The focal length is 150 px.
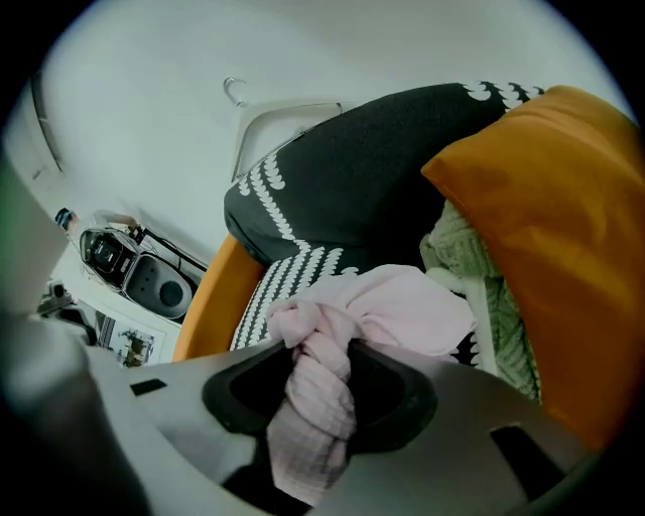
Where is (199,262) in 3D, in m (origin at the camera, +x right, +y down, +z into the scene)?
(-1.138, 0.002, 1.169)

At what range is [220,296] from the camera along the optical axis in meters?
0.452

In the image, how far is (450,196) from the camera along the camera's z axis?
0.162m

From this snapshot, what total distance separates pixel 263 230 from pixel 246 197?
0.119 meters

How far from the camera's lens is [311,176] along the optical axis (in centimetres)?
32.1

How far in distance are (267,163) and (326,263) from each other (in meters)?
0.307

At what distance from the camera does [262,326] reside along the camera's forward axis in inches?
15.81

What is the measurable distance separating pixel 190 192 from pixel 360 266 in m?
0.749

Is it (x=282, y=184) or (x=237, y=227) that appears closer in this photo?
(x=282, y=184)

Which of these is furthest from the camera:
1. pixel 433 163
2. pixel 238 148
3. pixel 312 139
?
pixel 238 148

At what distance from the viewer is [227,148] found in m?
0.337

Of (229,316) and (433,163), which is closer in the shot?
(433,163)

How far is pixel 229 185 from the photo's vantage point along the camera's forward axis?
443mm

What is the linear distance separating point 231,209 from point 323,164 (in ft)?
1.212

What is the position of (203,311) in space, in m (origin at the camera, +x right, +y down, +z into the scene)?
(-0.384, 0.158, 0.400)

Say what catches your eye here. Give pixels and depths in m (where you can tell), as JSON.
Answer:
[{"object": "cloth", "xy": [320, 379]}, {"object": "seat", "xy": [293, 269], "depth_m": 0.480}]

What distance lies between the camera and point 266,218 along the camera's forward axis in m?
0.442

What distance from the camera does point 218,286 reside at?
1.476 ft
